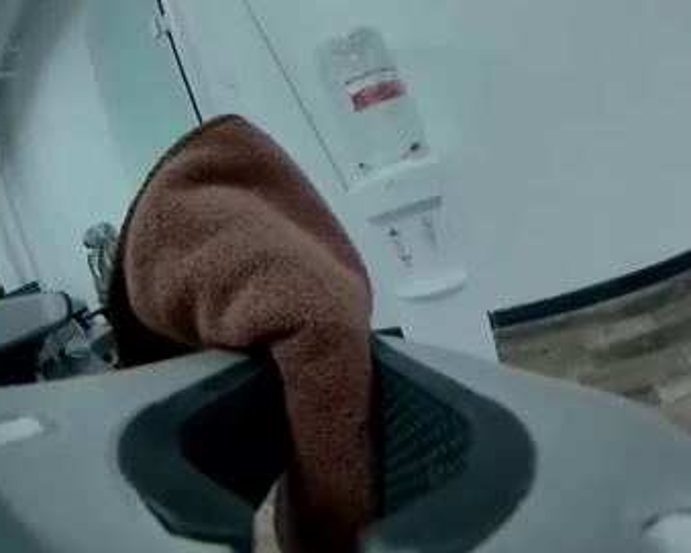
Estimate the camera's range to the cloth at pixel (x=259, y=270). Around 82 mm.
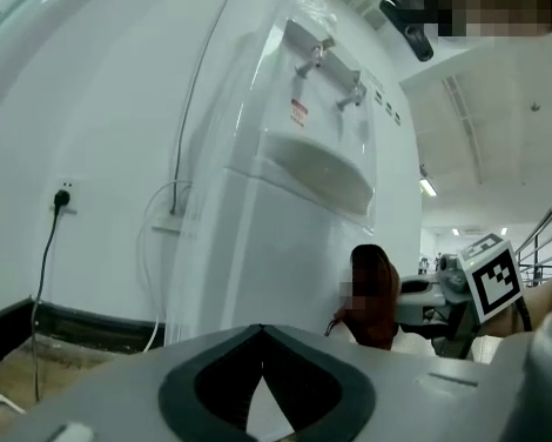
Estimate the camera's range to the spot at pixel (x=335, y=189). Around 228 mm.
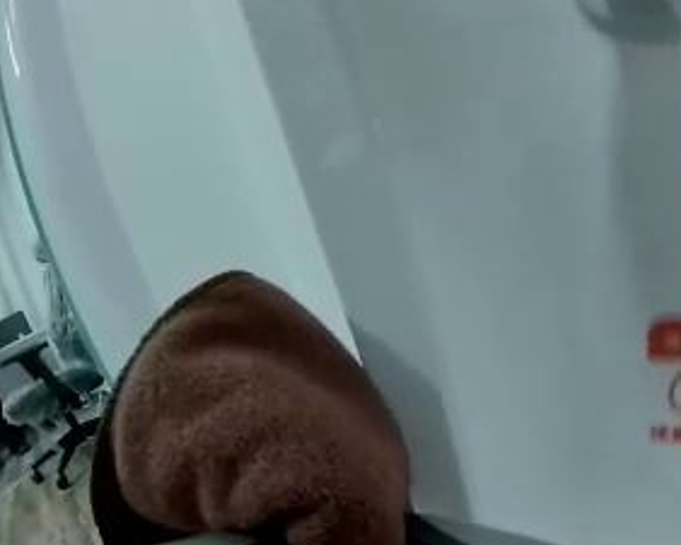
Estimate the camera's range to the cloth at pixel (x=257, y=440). Around 82 mm.
